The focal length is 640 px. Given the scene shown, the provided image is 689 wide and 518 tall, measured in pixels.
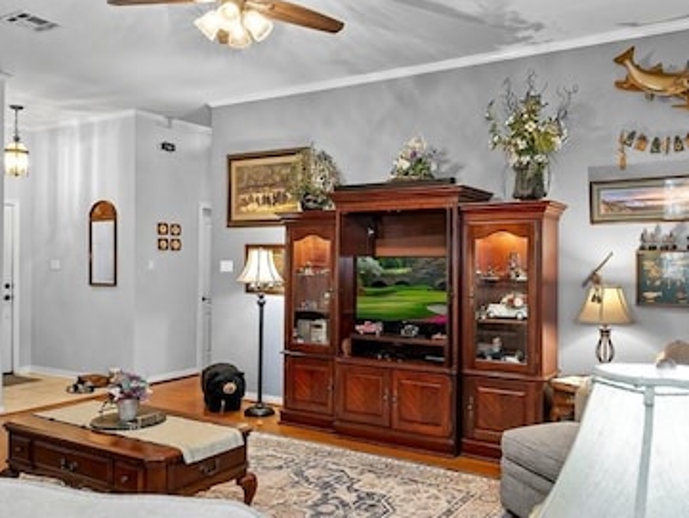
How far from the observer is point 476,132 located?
5069mm

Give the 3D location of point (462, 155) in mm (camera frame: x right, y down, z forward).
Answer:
(979, -848, 5146)

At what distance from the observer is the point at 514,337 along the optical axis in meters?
4.54

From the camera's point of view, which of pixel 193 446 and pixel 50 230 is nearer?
pixel 193 446

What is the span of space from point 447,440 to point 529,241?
61.1 inches

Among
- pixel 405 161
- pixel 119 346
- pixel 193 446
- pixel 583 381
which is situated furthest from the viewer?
pixel 119 346

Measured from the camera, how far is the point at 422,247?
16.8ft

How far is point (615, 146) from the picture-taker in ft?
14.6

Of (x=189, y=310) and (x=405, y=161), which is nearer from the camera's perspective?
(x=405, y=161)

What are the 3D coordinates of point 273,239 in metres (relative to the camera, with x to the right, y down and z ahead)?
(-0.68, -0.19, 6.37)

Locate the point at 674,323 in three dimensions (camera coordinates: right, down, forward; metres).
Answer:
(2.26, 0.44, 4.18)

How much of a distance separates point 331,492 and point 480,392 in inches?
51.3

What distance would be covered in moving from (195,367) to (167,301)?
96cm

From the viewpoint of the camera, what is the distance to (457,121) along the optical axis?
517cm

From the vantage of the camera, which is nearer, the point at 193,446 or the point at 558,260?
the point at 193,446

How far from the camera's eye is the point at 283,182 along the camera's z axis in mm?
6227

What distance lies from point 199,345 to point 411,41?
189 inches

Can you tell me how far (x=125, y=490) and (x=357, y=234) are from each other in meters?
2.82

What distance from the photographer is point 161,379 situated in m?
7.43

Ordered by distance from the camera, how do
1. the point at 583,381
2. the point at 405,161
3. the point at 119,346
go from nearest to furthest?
the point at 583,381, the point at 405,161, the point at 119,346

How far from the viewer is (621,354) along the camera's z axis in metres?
4.39

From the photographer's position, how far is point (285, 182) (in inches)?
245

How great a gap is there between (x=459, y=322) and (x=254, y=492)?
1.89 meters
